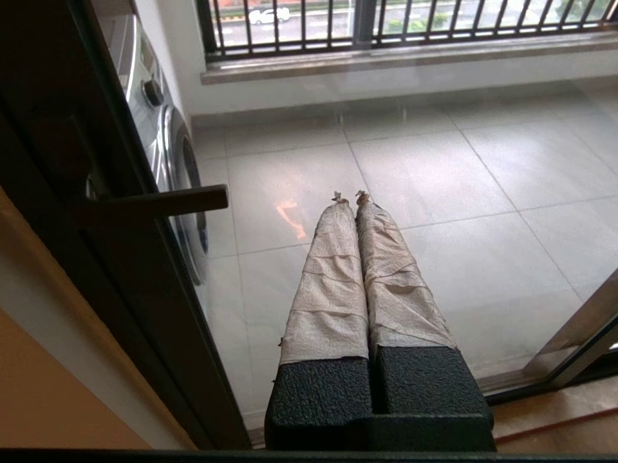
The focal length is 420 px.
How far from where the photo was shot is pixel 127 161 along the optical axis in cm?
30.6

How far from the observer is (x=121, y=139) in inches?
11.48

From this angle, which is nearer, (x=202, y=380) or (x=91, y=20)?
(x=91, y=20)

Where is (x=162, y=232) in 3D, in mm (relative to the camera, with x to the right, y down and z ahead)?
(-130, 1, 382)

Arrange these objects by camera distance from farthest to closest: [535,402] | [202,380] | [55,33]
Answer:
[535,402]
[202,380]
[55,33]

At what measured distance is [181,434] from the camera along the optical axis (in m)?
0.73

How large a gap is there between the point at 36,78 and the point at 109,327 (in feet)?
0.93

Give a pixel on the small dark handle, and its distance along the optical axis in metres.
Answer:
(159, 202), 0.299 metres

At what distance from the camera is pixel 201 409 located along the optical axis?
0.69 metres

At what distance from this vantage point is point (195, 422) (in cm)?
72.3

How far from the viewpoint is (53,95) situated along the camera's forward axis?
25.7cm

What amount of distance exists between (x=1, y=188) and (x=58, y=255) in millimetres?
79

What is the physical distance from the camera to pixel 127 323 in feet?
1.49

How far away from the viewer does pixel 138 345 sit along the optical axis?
49.3cm

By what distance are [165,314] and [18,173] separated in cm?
22.7

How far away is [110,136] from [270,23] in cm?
193.5

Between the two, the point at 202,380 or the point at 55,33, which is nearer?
the point at 55,33

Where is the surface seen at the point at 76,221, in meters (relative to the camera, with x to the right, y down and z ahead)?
(-0.165, -0.007, 0.304)
